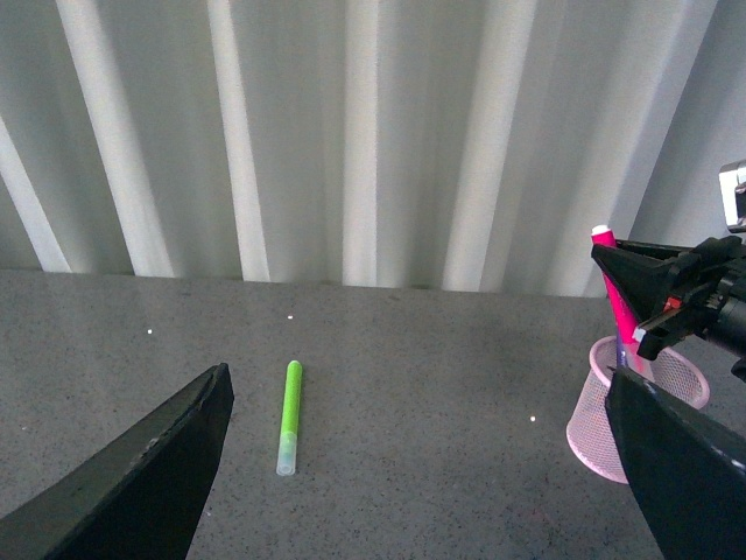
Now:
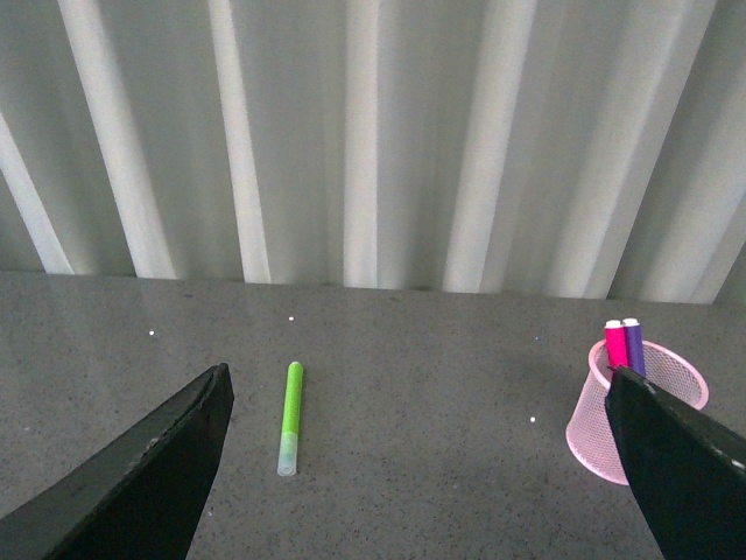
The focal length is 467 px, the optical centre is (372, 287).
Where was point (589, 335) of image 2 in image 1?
[589, 334]
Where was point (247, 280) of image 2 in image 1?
[246, 278]
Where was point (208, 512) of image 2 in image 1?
[206, 512]
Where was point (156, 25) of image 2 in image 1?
[155, 21]
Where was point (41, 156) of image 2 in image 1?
[38, 154]
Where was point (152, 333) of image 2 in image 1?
[150, 331]
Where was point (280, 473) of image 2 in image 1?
[279, 472]
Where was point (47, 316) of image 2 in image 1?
[44, 315]
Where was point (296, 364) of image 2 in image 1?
[295, 363]
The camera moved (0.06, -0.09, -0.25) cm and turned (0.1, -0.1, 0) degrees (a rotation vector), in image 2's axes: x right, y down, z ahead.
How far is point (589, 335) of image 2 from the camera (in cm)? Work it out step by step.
In image 1: (589, 334)
Lens distortion: small
Without the rotation = (589, 334) rotated by (-0.1, 0.1, 0) degrees = (590, 335)
Disparity in x = 590 - 589 = 1 px, too small to triangulate
Depth by eye ~ 59.7 cm
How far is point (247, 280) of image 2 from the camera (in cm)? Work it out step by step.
In image 1: (246, 278)
Lens distortion: small
Without the rotation = (246, 278) rotated by (-0.1, 0.1, 0) degrees = (247, 279)
Disparity in y = 279 - 280 = -1 px, too small to triangulate
Depth by eye ~ 68.7 cm
